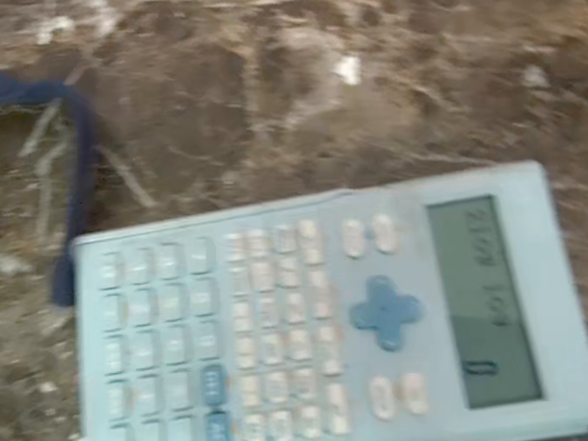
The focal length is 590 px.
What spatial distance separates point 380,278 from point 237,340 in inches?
1.96

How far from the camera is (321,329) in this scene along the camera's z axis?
0.626ft

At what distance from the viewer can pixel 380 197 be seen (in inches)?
7.82

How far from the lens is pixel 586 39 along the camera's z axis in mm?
222

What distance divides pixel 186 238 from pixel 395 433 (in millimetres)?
88

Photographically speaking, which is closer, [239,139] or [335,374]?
[335,374]

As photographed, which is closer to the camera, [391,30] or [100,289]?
[100,289]

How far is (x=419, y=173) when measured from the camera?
215mm

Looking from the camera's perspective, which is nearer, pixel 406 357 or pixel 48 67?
pixel 406 357

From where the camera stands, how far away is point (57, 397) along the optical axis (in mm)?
209

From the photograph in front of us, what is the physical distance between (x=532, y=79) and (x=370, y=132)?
6.2cm

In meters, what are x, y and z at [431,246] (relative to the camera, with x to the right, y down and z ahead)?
(0.044, 0.007, 0.195)

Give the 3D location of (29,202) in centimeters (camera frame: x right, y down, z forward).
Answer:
(-10.4, -0.7, 22.3)

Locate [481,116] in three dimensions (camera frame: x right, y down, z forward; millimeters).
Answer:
(68, -36, 218)

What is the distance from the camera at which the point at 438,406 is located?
0.610 feet

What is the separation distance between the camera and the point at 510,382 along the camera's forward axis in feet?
0.616

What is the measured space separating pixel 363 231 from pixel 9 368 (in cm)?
13.6

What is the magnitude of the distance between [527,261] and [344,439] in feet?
0.254

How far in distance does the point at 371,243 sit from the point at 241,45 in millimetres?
92

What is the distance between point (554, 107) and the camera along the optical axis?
0.218 metres

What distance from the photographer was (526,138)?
216 mm
